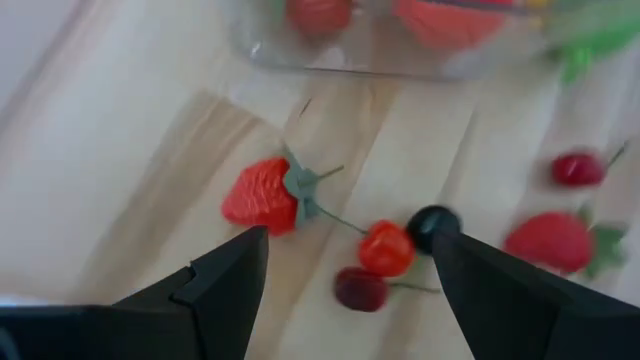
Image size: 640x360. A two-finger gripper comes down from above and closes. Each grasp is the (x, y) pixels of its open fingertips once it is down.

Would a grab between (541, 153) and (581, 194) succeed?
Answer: Yes

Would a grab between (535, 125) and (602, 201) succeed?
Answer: Yes

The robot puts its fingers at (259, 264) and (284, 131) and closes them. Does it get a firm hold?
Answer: Yes

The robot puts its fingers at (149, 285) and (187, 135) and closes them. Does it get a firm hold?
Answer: No

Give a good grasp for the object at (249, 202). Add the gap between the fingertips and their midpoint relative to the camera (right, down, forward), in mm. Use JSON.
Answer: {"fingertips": [[228, 150], [305, 245]], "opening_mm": 53, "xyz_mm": [-24, 7, 142]}

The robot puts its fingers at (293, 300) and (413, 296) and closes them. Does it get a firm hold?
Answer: Yes

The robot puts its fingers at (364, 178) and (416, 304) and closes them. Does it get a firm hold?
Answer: Yes

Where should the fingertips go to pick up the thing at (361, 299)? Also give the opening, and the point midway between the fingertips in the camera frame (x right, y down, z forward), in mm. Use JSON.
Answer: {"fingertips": [[349, 210], [417, 282]], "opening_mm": 49, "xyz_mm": [30, 31, 156]}

